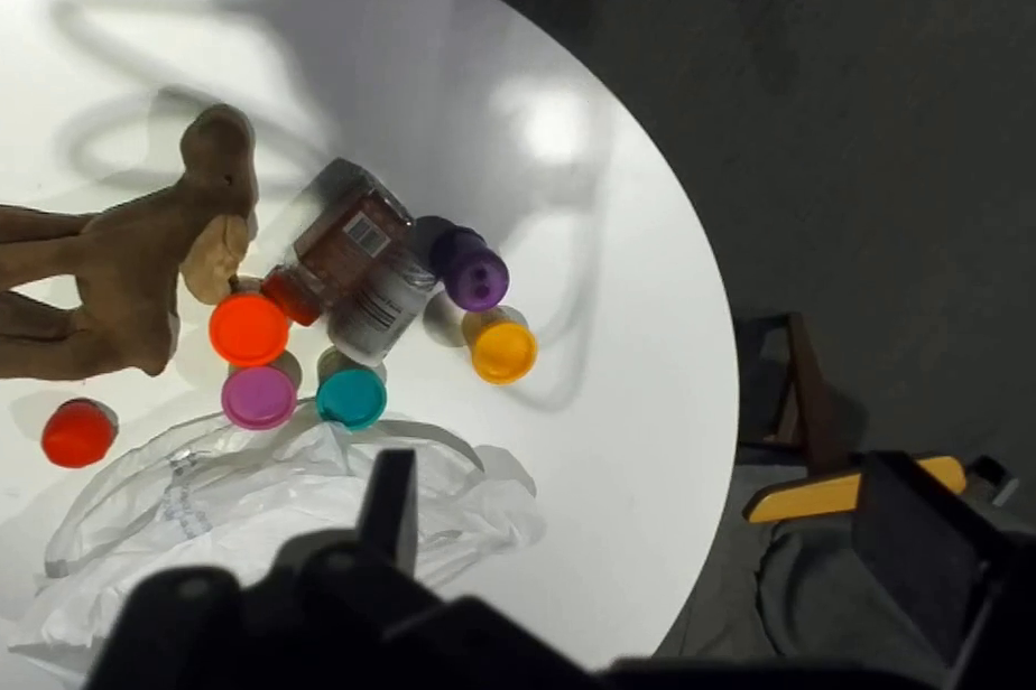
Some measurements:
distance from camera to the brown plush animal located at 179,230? Somewhere near 496 mm.
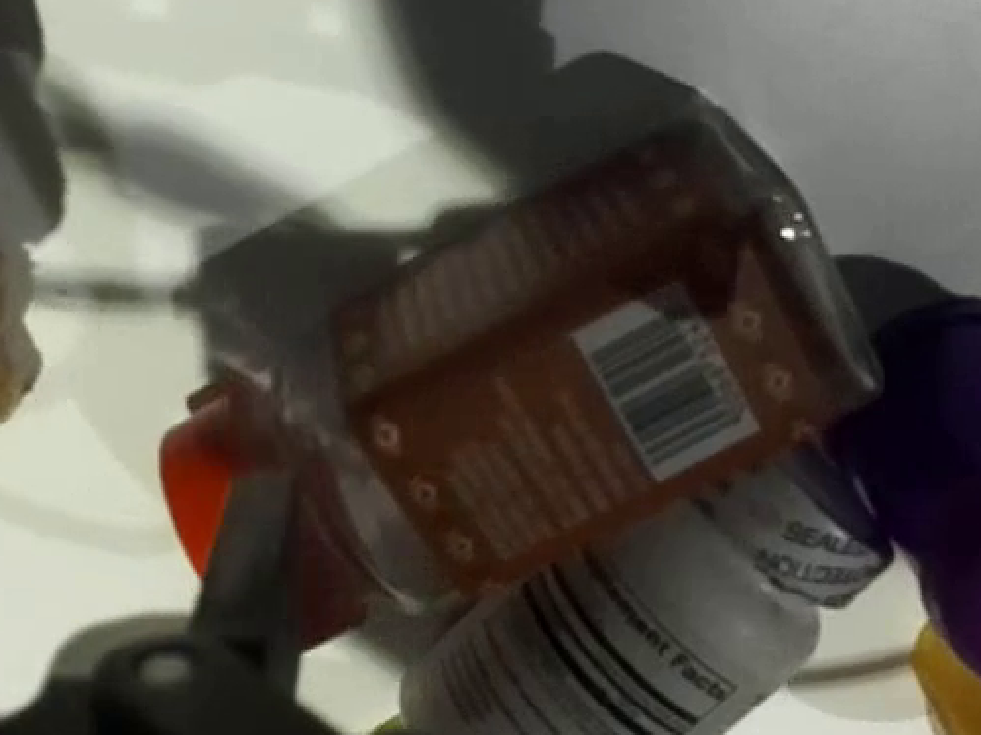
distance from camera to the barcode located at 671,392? Somewhere near 212 mm.
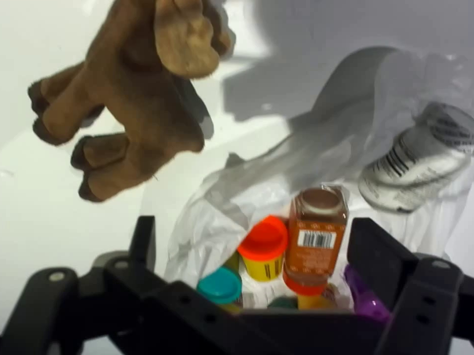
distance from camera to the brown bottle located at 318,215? Somewhere near 310 mm.
